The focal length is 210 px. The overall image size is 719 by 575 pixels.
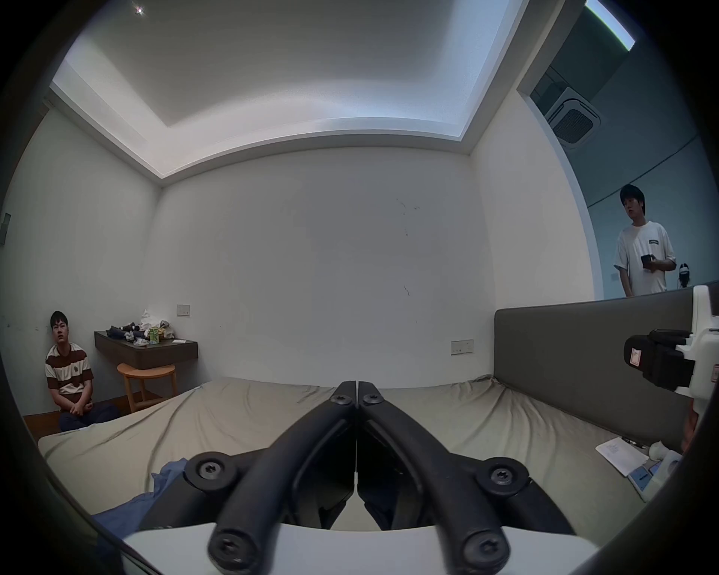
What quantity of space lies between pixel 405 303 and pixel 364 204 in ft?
2.50

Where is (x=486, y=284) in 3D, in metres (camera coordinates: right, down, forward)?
(0.926, -0.029, 1.383)

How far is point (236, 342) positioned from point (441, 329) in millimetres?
1462

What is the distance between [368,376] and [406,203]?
125.0 cm

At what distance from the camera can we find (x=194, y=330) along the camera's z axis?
1.39 m

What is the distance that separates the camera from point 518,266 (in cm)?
111.0

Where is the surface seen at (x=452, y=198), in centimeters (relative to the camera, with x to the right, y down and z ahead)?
(72.9, -70.6, 147.4)

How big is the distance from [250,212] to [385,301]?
4.125ft

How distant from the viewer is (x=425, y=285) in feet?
4.58

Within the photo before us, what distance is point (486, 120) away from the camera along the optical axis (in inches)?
43.04

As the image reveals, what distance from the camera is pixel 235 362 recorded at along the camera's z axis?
135.4 cm

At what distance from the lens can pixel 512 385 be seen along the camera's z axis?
100.7 cm

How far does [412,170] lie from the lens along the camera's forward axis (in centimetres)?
151.2

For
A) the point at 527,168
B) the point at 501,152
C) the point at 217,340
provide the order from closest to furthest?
the point at 527,168, the point at 501,152, the point at 217,340

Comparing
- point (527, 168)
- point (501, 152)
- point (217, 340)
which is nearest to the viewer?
point (527, 168)

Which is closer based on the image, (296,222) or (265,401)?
(265,401)

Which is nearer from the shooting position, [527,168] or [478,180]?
[527,168]

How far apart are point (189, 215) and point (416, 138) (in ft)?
7.06

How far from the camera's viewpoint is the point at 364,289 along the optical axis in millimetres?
1401

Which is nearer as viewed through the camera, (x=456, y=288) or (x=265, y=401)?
(x=265, y=401)

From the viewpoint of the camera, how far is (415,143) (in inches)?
58.54

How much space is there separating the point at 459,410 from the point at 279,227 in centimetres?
163.8

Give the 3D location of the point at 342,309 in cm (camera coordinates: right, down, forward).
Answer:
(-11.4, 13.9, 138.7)
